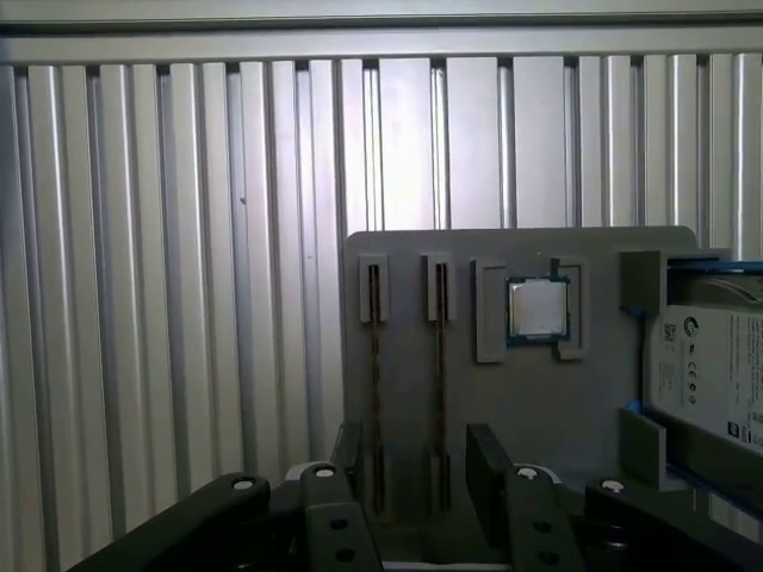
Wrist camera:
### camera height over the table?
The camera is 275 mm above the table.

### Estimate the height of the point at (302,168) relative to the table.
Relative to the table, the height of the point at (302,168) is 0 mm.

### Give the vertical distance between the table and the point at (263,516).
Relative to the table, the height of the point at (263,516) is 178 mm.

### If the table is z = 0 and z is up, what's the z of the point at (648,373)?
Measured up from the table, the point at (648,373) is at 19 mm.

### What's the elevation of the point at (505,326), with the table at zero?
Relative to the table, the height of the point at (505,326) is 17 mm.

